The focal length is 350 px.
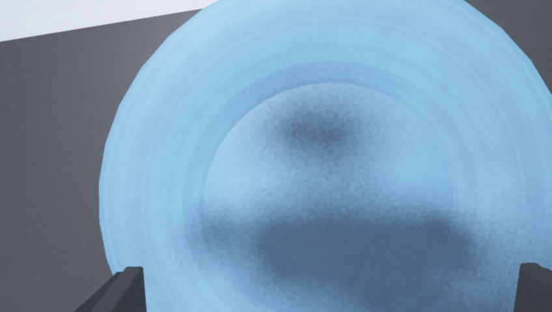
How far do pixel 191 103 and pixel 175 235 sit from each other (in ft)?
0.252

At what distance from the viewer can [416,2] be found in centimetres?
17.0

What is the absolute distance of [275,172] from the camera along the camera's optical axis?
20.1 centimetres

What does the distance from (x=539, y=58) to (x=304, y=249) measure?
16.7 cm

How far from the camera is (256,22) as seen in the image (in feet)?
0.578

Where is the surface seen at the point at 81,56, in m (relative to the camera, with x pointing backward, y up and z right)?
(-0.197, 0.056, -0.109)

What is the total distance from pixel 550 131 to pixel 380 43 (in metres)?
0.097

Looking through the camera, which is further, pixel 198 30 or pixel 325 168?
pixel 325 168

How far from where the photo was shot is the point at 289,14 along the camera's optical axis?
0.576 feet

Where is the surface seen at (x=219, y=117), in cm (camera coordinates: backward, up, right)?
(-19.4, 2.1, -3.1)

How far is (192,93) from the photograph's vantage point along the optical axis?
186 millimetres

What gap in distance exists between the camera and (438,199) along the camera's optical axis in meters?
0.201

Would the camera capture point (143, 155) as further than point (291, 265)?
No

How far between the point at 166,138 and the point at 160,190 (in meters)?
0.030

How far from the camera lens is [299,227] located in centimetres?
20.6

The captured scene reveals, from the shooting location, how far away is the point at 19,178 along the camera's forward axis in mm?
210
